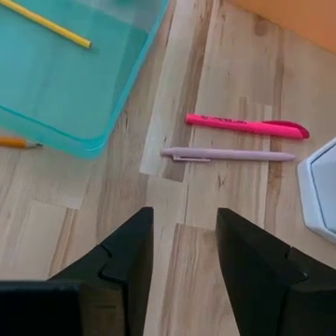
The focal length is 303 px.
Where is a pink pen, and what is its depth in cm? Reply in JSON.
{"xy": [246, 125], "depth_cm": 31.9}
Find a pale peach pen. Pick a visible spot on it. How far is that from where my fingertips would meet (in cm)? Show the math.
Where the fingertips would meet: pixel (190, 223), depth ≈ 11.0 cm
Pale peach pen: pixel (229, 155), depth ≈ 31.1 cm
Ahead = object depth - fingertip depth = 31.1 - 11.0 = 20.1 cm
Right of the fingertips ≈ 5.8 cm
Down from the fingertips ≈ -3.5 cm
Total distance = √(ahead² + right² + down²) = √(20.1² + 5.8² + (-3.5)²) = 21.2 cm
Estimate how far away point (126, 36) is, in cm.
33.3
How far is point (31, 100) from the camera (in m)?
0.293
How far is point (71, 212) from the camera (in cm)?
27.1
